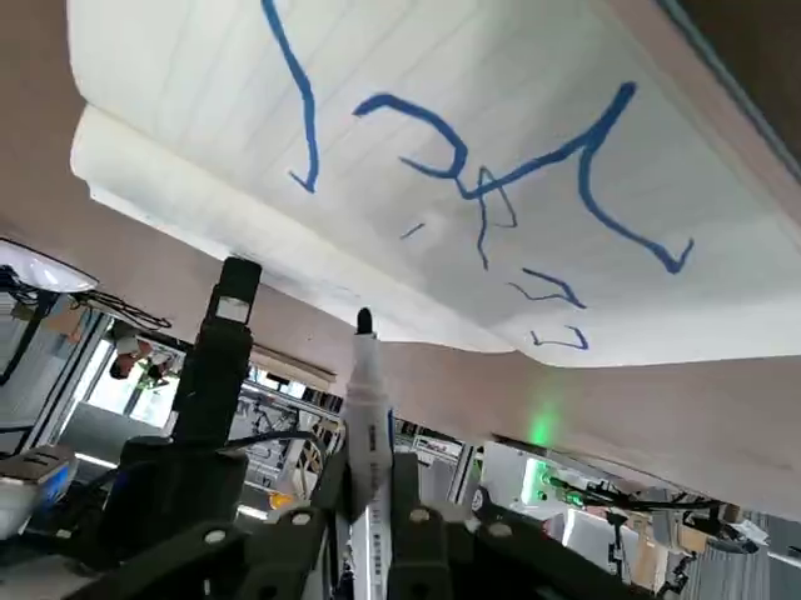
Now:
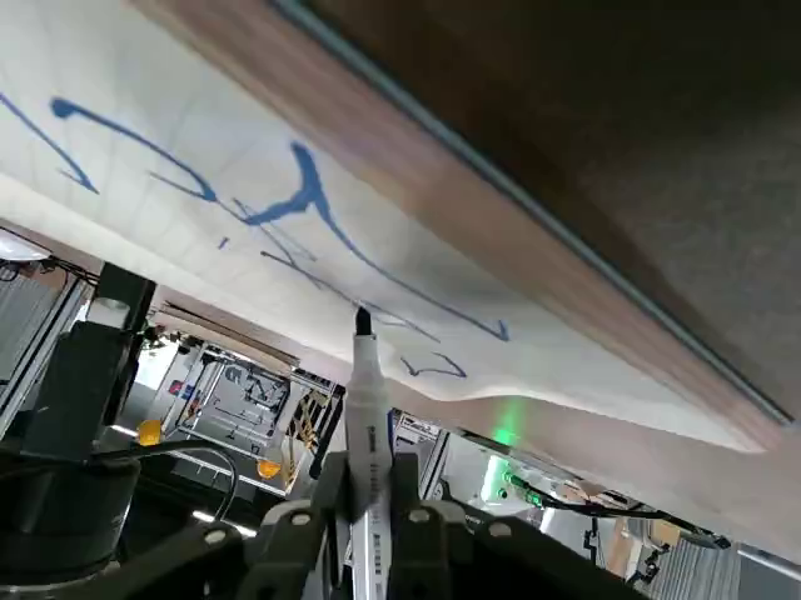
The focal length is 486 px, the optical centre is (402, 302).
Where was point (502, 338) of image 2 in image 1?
[674, 267]
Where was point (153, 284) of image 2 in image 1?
[255, 287]
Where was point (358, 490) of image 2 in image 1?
moved
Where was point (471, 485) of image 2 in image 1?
[510, 490]
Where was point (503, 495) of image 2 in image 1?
[543, 497]
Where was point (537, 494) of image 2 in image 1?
[577, 493]
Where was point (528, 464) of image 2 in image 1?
[565, 465]
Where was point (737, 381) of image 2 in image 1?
out of view
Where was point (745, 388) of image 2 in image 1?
out of view
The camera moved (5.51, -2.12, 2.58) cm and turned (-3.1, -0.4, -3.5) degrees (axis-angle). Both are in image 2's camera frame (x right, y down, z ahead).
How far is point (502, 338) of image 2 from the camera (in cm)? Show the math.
Match in image 1: (674, 267)
Lens distortion: small
Without the rotation = (674, 267) rotated by (3.1, 0.4, 3.5) degrees = (682, 257)
Shift in x = 682 - 502 = 180 px
Pixels from centre = 682 - 402 = 280 px
Depth = (focal length · move right - pixels from centre · move ahead) / shift = (486 · 5.51 - 280 · 2.58) / 180 = (2677.86 - 722.4) / 180 = 1955.46 / 180 = 10.9 cm
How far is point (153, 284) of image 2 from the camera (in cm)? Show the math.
Match in image 1: (255, 287)
Lens distortion: small
Without the rotation = (255, 287) rotated by (3.1, 0.4, 3.5) degrees = (260, 252)
Shift in x = 260 - 153 = 107 px
Pixels from centre = 260 - 402 = -142 px
Depth = (focal length · move right - pixels from centre · move ahead) / shift = (486 · 5.51 - (-142) · 2.58) / 107 = (2677.86 - (-366.36)) / 107 = 3044.22 / 107 = 28.5 cm
